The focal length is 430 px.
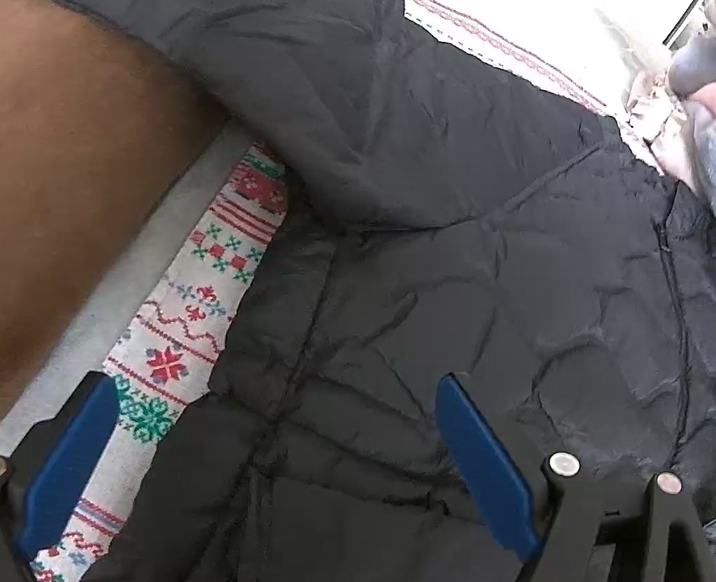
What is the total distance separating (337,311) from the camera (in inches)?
6.41

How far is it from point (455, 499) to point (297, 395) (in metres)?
0.069

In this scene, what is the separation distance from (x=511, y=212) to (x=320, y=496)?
164 millimetres

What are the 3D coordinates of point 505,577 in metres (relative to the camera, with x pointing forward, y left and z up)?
(0.125, -0.059, -0.103)

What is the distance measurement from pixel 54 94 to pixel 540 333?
223 mm

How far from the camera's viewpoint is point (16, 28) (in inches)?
3.72

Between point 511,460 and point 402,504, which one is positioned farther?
point 402,504

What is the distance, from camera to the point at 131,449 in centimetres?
14.2

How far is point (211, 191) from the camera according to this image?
191 mm

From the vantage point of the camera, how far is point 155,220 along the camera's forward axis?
0.174 metres

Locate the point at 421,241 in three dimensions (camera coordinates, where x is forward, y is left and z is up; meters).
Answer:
(0.184, -0.028, 0.021)

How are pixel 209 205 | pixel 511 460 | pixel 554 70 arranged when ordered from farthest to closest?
pixel 554 70 → pixel 209 205 → pixel 511 460

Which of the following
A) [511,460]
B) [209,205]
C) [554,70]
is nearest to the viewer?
[511,460]

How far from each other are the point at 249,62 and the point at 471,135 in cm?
13.9

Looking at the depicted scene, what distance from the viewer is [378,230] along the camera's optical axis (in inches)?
7.22

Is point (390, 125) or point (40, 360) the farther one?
point (390, 125)

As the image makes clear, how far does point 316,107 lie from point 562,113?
25.1cm

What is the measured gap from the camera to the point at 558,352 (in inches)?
7.47

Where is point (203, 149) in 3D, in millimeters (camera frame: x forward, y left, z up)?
(194, 74, 70)

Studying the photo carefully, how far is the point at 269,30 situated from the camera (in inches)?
5.62

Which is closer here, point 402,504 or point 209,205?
point 402,504

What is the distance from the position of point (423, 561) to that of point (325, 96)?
180 mm

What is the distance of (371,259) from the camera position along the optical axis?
176 mm
